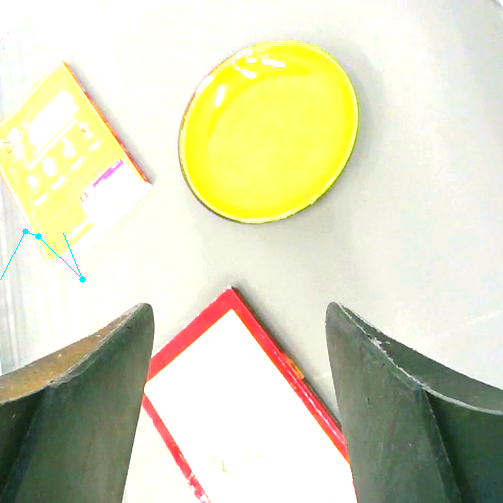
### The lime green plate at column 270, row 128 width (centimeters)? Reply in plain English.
Width-wise, the lime green plate at column 270, row 128 comes in at 15.3 cm.

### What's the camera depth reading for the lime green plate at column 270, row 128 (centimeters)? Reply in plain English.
Judging by eye, the lime green plate at column 270, row 128 is 34.7 cm from the camera.

